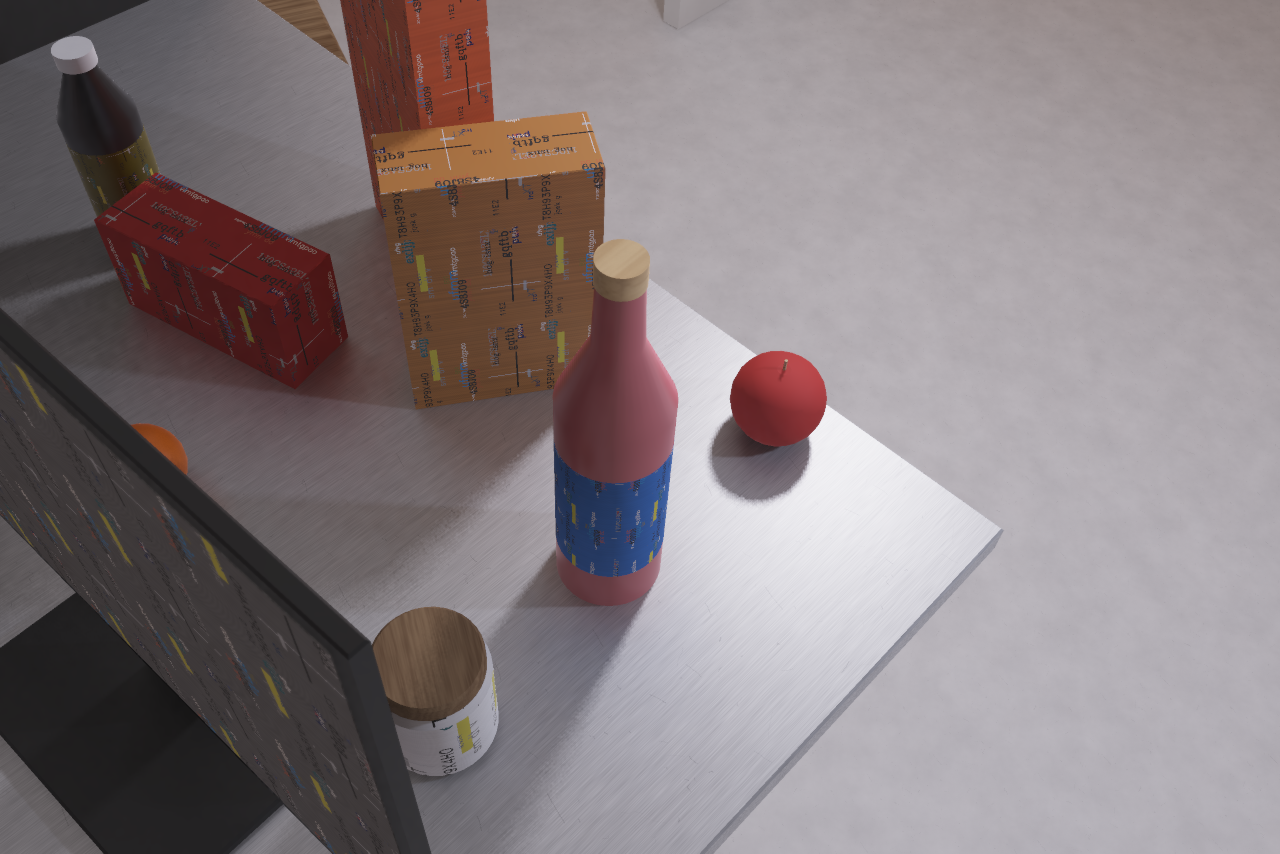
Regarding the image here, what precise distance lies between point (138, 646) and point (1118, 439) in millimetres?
1648

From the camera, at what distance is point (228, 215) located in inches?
36.50

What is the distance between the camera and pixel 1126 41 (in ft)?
8.600

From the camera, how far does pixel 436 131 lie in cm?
80.4

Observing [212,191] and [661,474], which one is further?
[212,191]

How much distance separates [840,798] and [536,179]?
1041 mm

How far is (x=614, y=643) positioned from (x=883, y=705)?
89.9cm

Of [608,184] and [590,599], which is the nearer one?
[590,599]

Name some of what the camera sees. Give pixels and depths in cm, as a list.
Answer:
- box [225, 278]: 88.5 cm
- jar [438, 689]: 68.9 cm

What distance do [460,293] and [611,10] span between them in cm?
194.3

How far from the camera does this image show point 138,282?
0.955 m

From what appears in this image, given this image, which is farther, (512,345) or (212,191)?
(212,191)

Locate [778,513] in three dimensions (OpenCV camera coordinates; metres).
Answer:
(0.104, 0.065, 0.891)

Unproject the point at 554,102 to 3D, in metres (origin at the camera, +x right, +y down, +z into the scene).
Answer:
(-0.173, -0.658, 2.398)

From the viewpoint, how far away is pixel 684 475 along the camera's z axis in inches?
35.80

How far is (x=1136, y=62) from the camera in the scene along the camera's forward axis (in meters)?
2.574

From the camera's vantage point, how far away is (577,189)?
79.8cm

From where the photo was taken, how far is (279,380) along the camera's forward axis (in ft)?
3.106
